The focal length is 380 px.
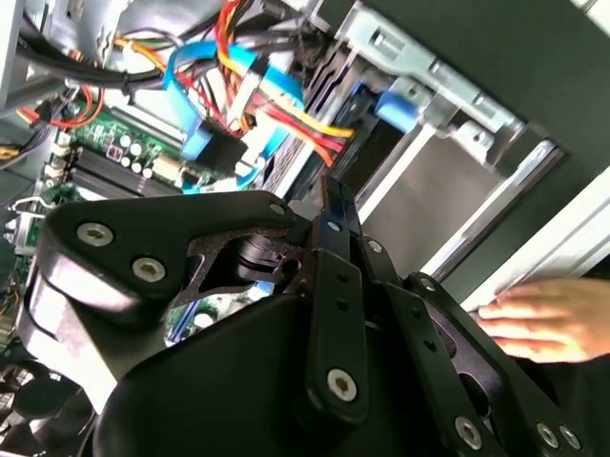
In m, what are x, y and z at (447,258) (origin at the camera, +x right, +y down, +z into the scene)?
(0.069, 0.015, 0.180)

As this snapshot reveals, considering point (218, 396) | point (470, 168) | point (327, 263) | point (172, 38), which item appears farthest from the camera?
point (172, 38)

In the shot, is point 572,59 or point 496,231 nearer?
point 572,59

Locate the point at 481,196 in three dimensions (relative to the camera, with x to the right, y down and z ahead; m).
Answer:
(0.092, -0.015, 0.194)

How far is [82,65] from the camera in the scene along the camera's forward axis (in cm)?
21.9

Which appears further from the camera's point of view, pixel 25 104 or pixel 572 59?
pixel 25 104

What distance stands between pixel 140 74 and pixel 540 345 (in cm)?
43.4

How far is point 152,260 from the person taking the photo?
0.074 meters

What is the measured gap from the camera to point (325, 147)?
0.521 ft

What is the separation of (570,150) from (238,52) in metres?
0.147

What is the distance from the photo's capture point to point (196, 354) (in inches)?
2.59

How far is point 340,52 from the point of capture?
0.220 meters

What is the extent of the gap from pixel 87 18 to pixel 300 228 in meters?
0.198

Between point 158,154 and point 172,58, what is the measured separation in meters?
0.181

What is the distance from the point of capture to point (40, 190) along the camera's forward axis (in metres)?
0.318

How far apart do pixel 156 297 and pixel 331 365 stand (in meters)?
0.034

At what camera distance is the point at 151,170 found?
30.3 centimetres

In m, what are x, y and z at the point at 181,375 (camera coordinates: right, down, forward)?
(-0.020, 0.024, 0.061)

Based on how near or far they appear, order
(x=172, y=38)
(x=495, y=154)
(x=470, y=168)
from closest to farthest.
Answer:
(x=495, y=154) → (x=470, y=168) → (x=172, y=38)

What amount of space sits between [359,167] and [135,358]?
12.6 cm

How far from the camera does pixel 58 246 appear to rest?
6.6 cm

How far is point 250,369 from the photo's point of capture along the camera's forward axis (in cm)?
6.8
